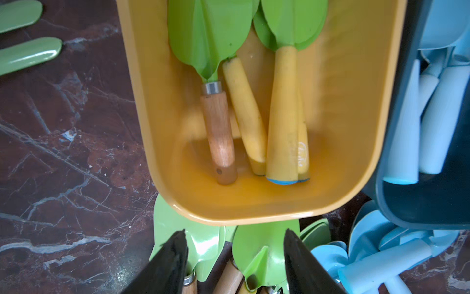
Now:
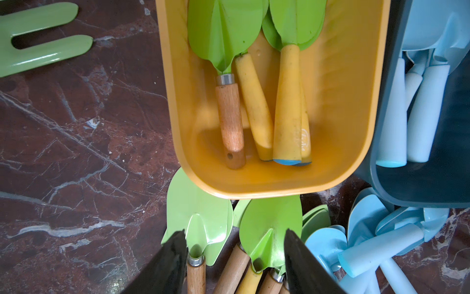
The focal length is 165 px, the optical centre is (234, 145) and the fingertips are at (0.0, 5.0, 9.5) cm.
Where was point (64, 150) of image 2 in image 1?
[40, 164]
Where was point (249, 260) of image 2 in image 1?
[242, 277]
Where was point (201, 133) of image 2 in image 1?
[188, 144]
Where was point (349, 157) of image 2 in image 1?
[353, 175]
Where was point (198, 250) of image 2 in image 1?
[188, 267]
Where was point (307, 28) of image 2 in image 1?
[306, 25]
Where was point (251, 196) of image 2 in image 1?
[241, 222]
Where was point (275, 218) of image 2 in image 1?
[271, 235]
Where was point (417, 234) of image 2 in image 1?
[425, 251]
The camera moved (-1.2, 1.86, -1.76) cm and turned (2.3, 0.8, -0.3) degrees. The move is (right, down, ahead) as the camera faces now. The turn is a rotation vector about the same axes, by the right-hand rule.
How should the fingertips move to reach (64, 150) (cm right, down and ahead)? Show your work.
In image 1: (40, 164)
Lens distortion: small
With the camera's turn undone = (40, 164) rotated by (-2.3, -0.8, 0.3) degrees = (33, 170)
Disparity in x = 33 - 64 = -31 px
Pixels from centre = 33 - 234 = -201 px
Depth = (focal length × move right - pixels from centre × move ahead) / disparity = (165 × (-1.2) - (-201) × (-1.76)) / (-31) = (-198 - 353.76) / (-31) = -551.76 / (-31) = 17.8 cm
Right of the camera ≈ -18.4 cm
Down from the camera ≈ 0.4 cm
From the fingertips = (right, down, depth) - fingertips = (-18.4, 0.4, 17.8) - (0.0, 5.0, 9.5) = (-18.4, -4.6, 8.3) cm
Would closing now pinch that exact spot? no
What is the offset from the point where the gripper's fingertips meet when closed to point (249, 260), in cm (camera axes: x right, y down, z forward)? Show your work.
In image 1: (242, 277)
Lens distortion: small
With the camera's turn undone = (242, 277) rotated by (-2.3, -0.8, 0.3) degrees = (239, 288)
Disparity in y = 288 - 260 = 28 px
Pixels from centre = 288 - 145 = 143 px
Depth = (focal length × move down - pixels from centre × move ahead) / disparity = (165 × 1.86 - 143 × (-1.76)) / 28 = (306.9 - (-251.68)) / 28 = 558.58 / 28 = 19.9 cm
Right of the camera ≈ 1.9 cm
Down from the camera ≈ 12.9 cm
From the fingertips = (right, down, depth) - fingertips = (1.9, 12.9, 19.9) - (0.0, 5.0, 9.5) = (1.9, 7.9, 10.4) cm
Would closing now pinch that exact spot? no
